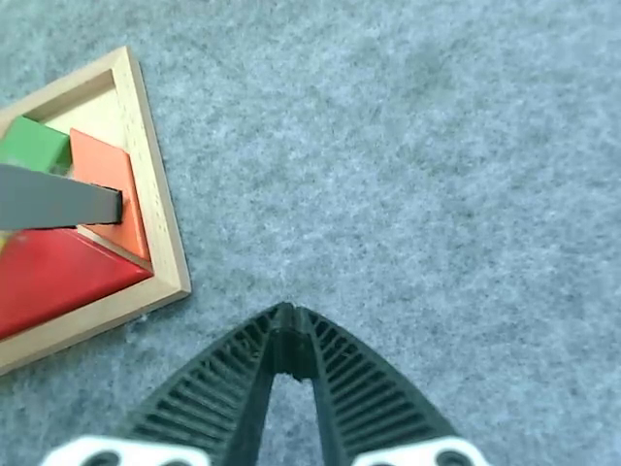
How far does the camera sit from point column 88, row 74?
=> I'd estimate 200 millimeters.
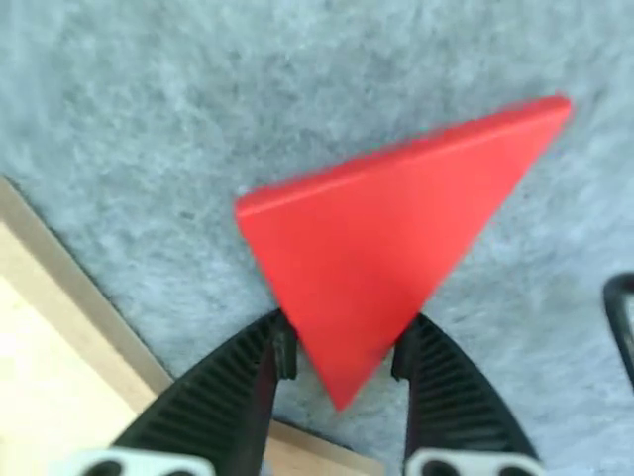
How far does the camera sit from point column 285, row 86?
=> I'd estimate 87 millimeters.
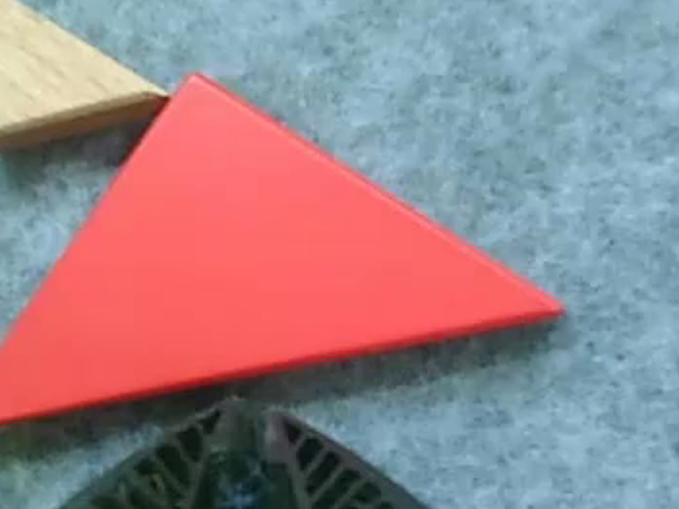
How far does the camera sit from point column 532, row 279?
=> I'd estimate 136 millimeters.
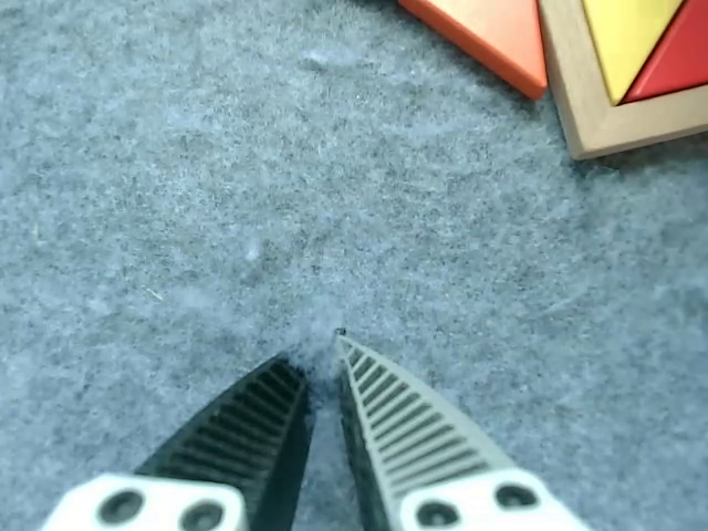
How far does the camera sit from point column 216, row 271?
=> I'd estimate 137 millimeters.
